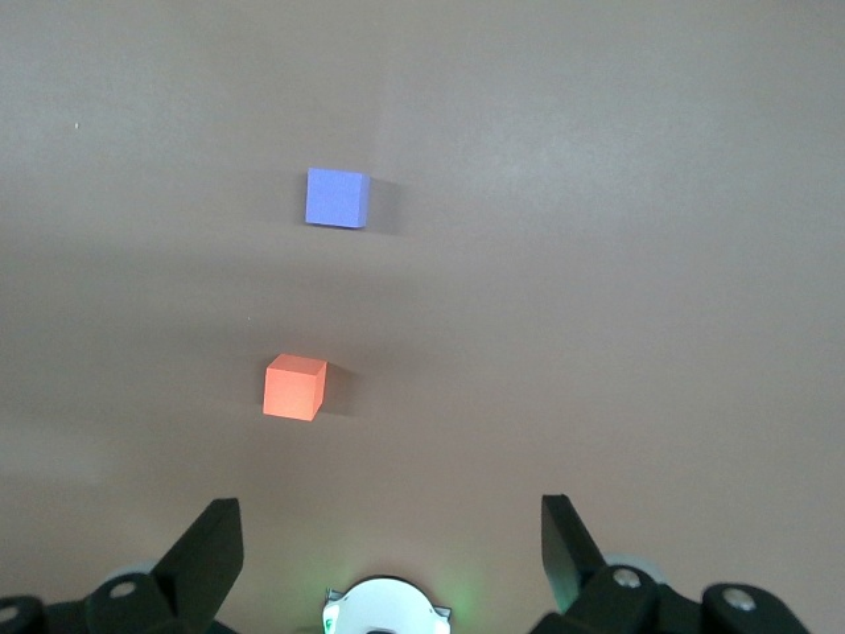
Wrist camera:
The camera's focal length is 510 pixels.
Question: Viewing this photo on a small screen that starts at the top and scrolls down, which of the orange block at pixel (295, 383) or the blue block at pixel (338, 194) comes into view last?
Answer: the orange block

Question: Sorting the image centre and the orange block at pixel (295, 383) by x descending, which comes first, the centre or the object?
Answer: the centre

